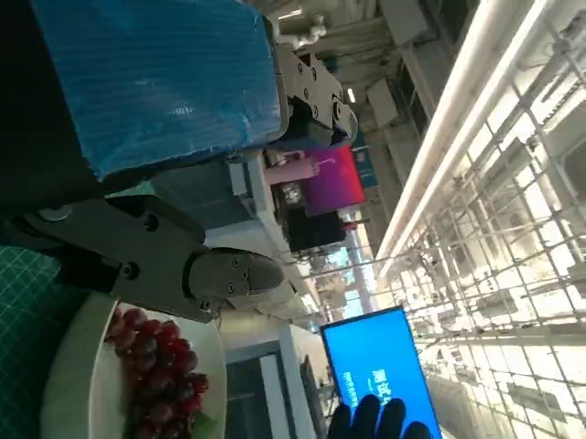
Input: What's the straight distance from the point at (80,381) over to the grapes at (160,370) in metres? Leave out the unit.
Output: 0.10
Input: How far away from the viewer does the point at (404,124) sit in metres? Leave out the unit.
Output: 5.14
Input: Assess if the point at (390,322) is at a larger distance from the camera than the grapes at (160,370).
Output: Yep.
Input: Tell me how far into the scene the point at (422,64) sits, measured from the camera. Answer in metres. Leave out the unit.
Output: 3.82
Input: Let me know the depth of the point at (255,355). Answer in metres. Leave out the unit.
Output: 1.30
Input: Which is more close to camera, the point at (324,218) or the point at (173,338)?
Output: point at (173,338)
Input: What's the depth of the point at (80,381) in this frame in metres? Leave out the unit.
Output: 0.22
